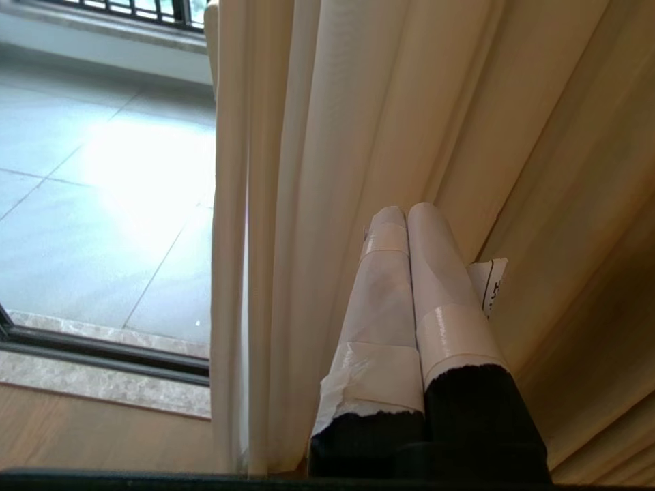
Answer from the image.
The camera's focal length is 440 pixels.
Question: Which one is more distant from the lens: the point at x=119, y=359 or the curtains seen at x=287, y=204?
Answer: The point at x=119, y=359.

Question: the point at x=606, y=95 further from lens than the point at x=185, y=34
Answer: No.

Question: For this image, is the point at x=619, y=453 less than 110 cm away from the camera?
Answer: Yes.

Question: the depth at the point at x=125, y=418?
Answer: 119.8 cm.

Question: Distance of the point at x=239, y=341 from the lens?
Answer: 70.5 cm.

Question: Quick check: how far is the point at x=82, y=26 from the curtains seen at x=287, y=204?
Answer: 230.1 cm.

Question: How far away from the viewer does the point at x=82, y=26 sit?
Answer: 225.7 cm.

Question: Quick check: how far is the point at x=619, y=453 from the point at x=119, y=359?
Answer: 124.9 cm.

